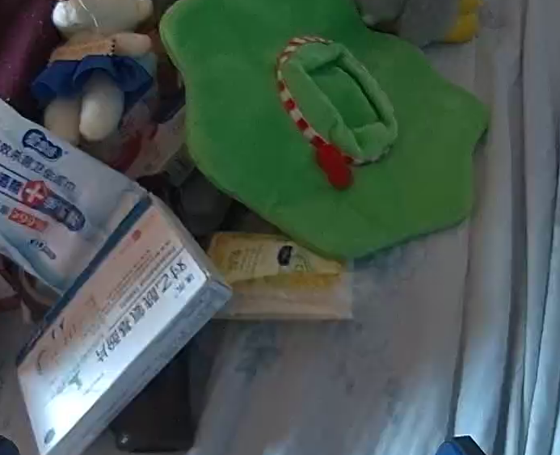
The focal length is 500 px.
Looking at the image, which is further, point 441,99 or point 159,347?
point 441,99

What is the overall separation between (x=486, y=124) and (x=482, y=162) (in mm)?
31

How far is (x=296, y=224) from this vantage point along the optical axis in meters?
0.252

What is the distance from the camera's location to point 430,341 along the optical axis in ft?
0.766

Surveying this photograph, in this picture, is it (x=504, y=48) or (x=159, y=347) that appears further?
(x=504, y=48)

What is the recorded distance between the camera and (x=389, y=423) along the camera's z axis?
215mm

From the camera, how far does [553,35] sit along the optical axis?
1.194 feet

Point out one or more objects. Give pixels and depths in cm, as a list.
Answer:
- wipes pack [10, 170]: 20.8 cm
- white medicine box [115, 339]: 20.1 cm
- green plush cover [318, 106]: 27.2 cm

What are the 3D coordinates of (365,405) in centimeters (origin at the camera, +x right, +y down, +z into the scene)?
(4.2, 8.3, 22.4)

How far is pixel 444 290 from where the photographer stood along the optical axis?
24.8cm

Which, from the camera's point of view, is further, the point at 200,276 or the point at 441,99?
the point at 441,99

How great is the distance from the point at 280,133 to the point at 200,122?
4.5 centimetres

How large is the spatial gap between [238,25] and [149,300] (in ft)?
0.534

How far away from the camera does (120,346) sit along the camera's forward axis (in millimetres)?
198

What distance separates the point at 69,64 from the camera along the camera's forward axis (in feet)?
0.752

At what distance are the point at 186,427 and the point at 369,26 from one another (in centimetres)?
29.7

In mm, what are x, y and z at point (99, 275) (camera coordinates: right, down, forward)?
(-85, 22, 224)

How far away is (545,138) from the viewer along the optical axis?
29.2 centimetres
